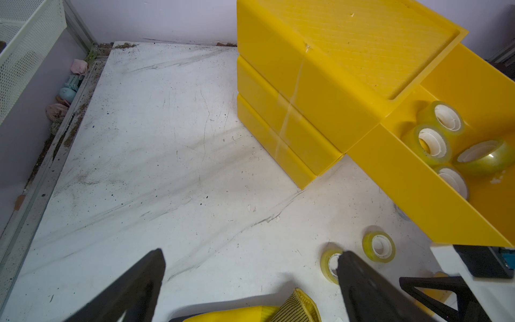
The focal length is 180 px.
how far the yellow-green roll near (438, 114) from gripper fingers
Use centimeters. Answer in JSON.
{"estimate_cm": 30.4}

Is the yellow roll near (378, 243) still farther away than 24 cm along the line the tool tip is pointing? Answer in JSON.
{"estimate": false}

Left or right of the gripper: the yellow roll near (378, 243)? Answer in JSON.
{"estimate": "right"}

